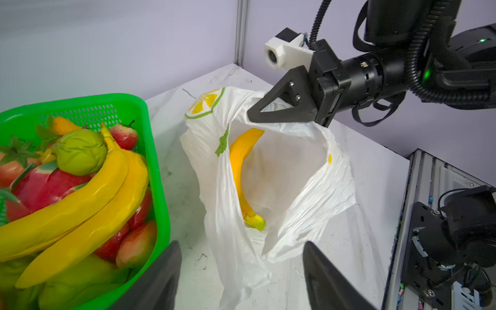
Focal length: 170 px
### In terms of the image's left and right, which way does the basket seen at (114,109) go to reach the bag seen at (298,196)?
Right

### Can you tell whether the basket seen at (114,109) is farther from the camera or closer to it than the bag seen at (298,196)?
Farther

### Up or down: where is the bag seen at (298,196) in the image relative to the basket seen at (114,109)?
Down

